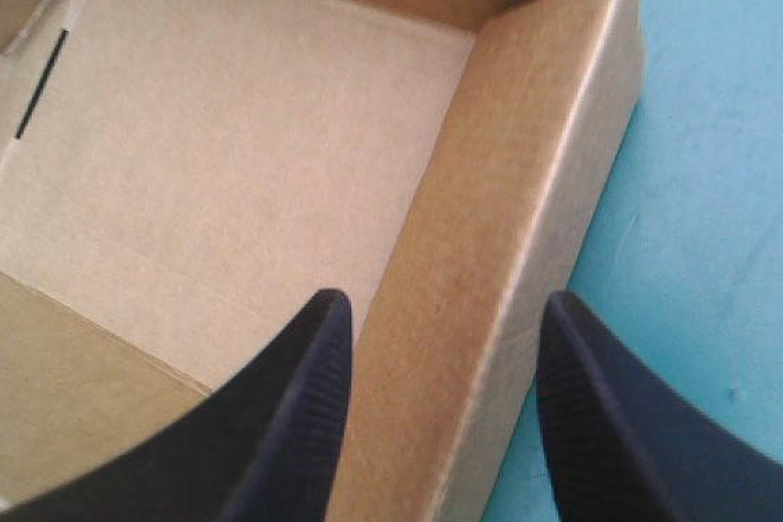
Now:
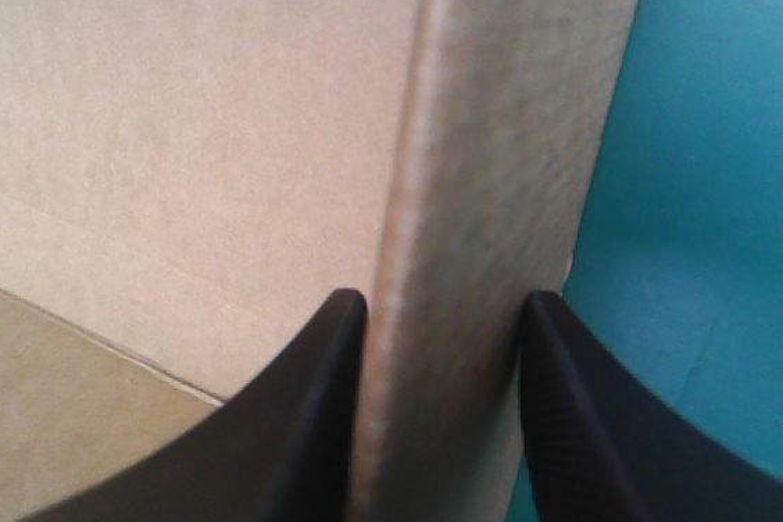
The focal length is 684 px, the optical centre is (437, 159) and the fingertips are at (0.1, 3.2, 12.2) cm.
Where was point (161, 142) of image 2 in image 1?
[272, 215]
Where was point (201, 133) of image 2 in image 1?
[307, 212]
